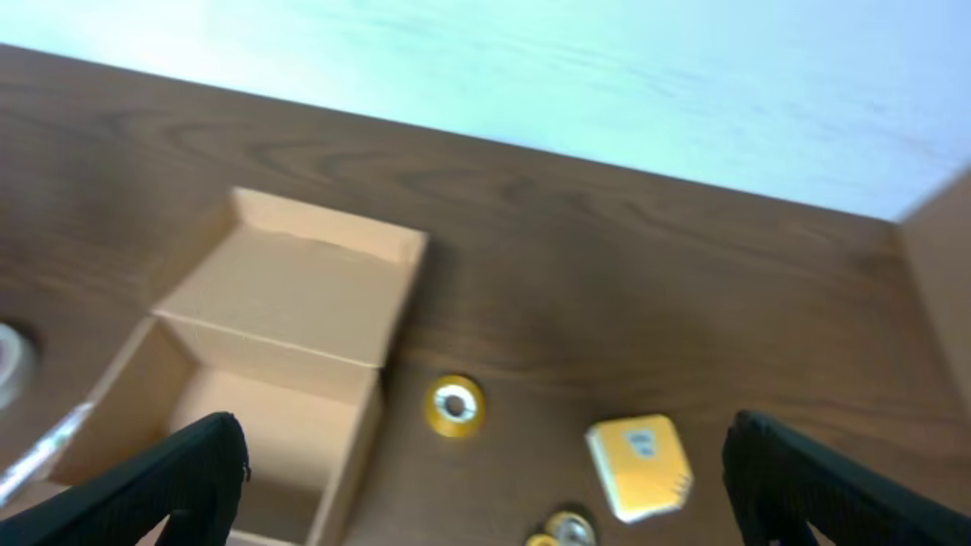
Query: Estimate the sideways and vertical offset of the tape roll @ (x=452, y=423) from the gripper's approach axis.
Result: left: 2.8 centimeters, down: 24.8 centimeters
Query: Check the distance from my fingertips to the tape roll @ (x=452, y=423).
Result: about 37.9 centimeters
